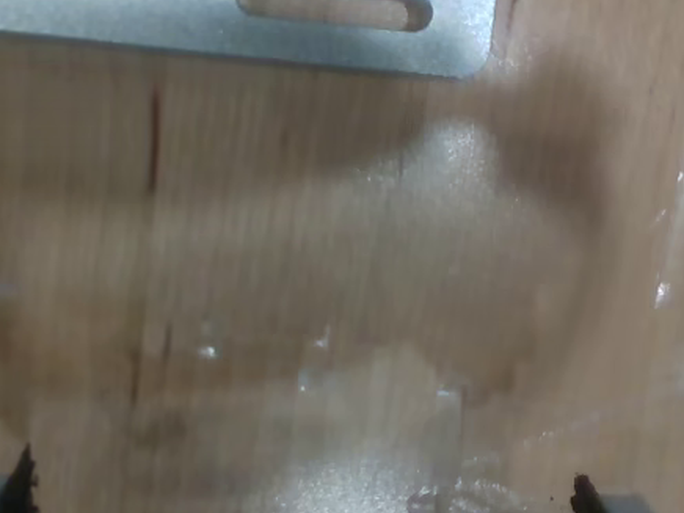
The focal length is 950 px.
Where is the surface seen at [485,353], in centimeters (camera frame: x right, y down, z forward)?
(2.5, 1.7, 16.9)

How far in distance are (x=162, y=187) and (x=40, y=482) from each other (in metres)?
0.054

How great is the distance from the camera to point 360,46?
5.98 inches

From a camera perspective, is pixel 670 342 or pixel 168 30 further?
pixel 670 342

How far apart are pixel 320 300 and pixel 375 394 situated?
0.064 feet

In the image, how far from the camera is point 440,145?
6.36 inches

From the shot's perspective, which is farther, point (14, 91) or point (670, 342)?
point (670, 342)

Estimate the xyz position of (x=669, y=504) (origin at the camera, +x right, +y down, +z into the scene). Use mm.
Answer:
(60, 46, 180)

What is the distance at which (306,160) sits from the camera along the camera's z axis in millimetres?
158

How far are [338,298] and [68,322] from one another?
4.5 centimetres

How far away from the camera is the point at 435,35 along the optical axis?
153 mm

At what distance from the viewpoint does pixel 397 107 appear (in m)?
0.159

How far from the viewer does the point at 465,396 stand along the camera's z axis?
6.69 inches

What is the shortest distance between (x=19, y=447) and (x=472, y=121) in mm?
94

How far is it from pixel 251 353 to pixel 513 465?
0.170 ft

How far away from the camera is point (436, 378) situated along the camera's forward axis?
16.9 cm

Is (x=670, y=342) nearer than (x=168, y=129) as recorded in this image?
No

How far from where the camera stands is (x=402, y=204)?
0.162 meters

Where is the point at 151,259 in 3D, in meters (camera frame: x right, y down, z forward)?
(-0.032, 0.001, 0.157)

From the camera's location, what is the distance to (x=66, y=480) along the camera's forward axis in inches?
6.37
